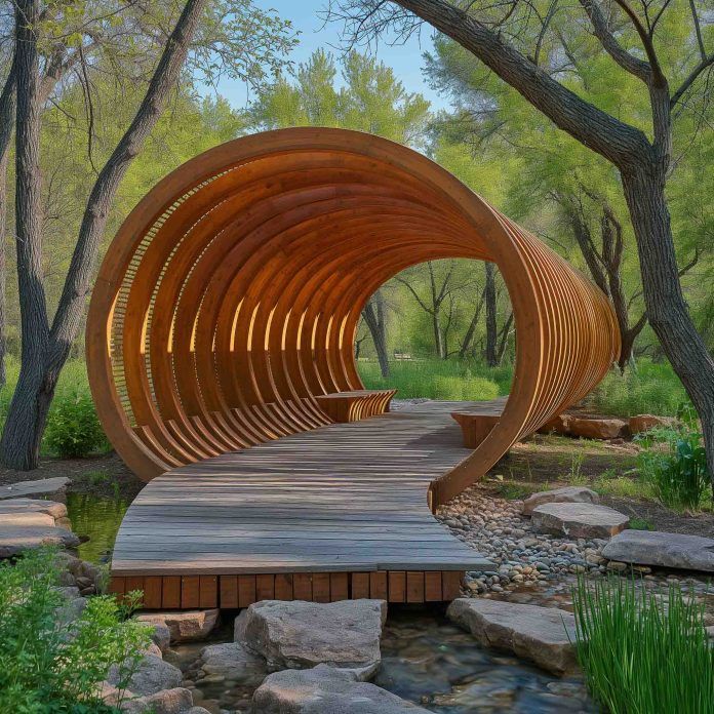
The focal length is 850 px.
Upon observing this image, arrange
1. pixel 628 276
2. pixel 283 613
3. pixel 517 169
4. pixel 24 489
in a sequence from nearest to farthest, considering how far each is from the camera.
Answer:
pixel 283 613 → pixel 24 489 → pixel 517 169 → pixel 628 276

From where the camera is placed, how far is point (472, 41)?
7281 millimetres

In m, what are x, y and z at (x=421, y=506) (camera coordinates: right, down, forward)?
(0.45, 1.05, 5.98)

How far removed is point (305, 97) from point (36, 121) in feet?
45.3

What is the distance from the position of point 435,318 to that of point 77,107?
15980 millimetres

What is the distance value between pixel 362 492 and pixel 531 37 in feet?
51.8

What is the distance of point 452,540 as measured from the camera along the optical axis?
507cm

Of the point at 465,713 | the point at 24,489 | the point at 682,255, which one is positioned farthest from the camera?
the point at 682,255

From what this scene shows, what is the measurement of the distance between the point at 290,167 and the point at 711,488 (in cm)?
457

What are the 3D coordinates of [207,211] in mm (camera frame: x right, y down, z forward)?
(-1404, -1365, 8008)

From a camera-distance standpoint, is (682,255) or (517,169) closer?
(682,255)

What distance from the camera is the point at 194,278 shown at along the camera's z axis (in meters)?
8.55

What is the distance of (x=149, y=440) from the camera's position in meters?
7.55

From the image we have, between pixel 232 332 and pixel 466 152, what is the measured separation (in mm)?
15944

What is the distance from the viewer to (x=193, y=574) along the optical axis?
4.54 m

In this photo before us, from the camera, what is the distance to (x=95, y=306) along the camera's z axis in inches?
284

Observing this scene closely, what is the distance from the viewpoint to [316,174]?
803cm

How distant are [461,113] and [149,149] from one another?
8.18 m

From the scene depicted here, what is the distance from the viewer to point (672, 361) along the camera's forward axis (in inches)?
275

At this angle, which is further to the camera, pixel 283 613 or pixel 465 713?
pixel 283 613

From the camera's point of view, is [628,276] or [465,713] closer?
[465,713]

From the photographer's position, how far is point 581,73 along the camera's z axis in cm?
1855

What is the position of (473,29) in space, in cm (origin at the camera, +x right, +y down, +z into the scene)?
(99, -279, 725)
